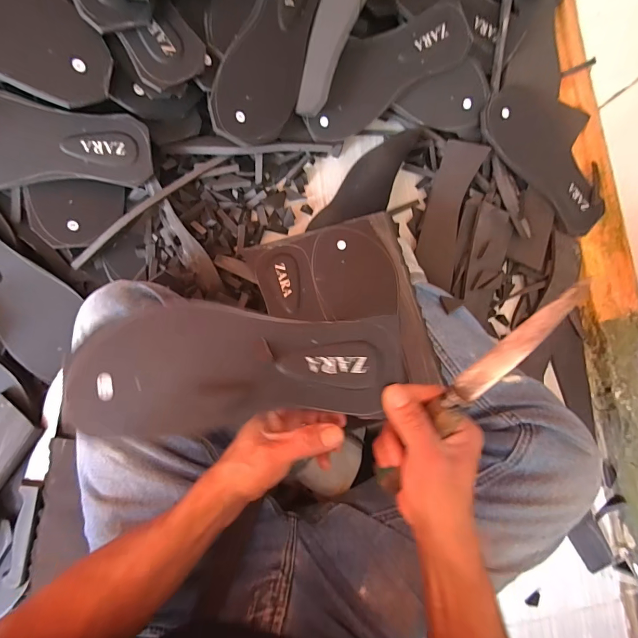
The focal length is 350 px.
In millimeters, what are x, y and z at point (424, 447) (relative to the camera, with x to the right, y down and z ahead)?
(75, 92, 257)

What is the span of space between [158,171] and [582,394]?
0.723 metres

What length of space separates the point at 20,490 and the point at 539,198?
0.808 m

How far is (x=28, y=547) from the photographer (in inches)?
16.56

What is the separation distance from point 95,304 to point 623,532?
80.2 centimetres

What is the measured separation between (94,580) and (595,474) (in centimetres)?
46.9

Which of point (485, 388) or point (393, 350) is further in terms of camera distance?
point (393, 350)

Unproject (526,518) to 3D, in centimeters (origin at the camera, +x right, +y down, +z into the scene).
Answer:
(21.0, 20.2, 36.9)

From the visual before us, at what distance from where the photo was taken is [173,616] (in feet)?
1.131

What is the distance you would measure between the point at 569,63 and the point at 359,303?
55.0cm

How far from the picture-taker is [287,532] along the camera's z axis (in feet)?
1.279

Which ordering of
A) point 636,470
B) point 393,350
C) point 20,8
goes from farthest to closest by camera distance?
point 636,470 > point 20,8 > point 393,350

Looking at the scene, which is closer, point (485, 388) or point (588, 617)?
point (485, 388)

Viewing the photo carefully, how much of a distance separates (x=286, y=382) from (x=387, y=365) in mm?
81

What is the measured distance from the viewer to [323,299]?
1.477 feet

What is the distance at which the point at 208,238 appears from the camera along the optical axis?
483mm

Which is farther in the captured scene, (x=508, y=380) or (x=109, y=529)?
(x=508, y=380)

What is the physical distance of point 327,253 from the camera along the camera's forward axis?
1.517 feet

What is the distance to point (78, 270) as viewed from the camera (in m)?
0.444

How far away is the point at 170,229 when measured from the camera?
18.03 inches

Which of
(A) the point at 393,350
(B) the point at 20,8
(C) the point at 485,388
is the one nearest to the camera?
(C) the point at 485,388

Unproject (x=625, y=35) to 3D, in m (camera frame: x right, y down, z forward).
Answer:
(0.431, -0.400, 0.499)

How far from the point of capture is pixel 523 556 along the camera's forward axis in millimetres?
373
